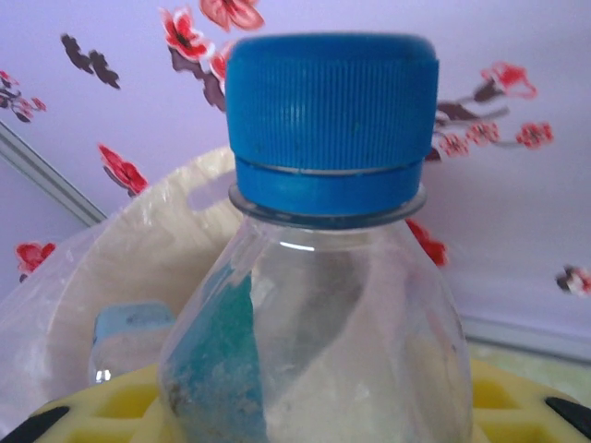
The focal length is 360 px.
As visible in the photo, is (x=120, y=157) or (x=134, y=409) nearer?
(x=134, y=409)

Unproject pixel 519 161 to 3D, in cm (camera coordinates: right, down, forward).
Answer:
(16.7, -4.5, 26.8)

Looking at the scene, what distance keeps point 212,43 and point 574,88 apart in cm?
26.2

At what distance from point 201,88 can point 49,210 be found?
0.486m

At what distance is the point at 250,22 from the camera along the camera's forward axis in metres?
0.270

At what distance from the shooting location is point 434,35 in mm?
225

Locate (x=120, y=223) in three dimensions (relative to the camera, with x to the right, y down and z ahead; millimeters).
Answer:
(-165, 2, 333)

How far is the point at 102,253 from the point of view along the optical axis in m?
0.320

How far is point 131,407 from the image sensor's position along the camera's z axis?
66 millimetres

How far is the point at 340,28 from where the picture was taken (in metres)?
0.246

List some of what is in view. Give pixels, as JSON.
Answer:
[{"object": "blue screw cap", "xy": [332, 120]}]

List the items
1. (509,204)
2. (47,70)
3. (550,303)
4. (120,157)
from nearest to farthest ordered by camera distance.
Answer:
(509,204) → (550,303) → (47,70) → (120,157)

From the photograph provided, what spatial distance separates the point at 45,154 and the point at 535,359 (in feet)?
2.489

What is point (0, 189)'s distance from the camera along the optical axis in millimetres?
587

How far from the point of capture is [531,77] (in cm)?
22.1

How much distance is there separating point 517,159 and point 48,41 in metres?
0.463

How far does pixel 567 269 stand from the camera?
33.0 centimetres

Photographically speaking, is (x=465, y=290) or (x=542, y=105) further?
(x=465, y=290)
